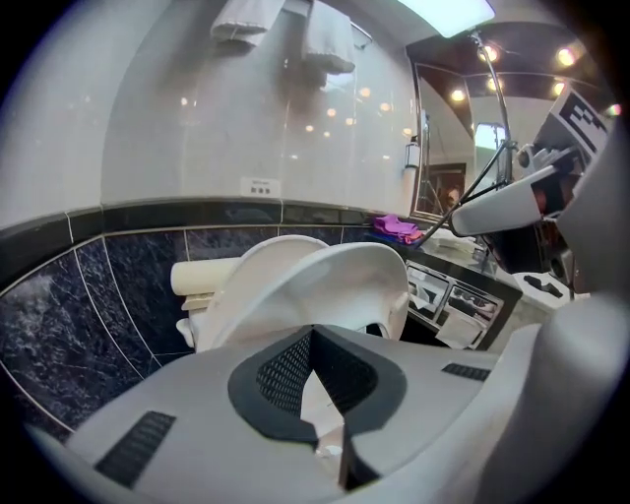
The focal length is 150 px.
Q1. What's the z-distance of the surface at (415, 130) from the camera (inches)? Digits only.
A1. 22.2

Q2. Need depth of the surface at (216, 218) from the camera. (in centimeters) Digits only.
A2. 30.6

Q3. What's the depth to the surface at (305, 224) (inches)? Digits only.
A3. 16.9

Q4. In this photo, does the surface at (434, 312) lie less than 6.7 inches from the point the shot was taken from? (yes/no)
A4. No

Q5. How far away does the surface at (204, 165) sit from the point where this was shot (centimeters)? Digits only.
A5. 25.9

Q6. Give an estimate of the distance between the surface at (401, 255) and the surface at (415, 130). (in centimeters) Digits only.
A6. 70.5

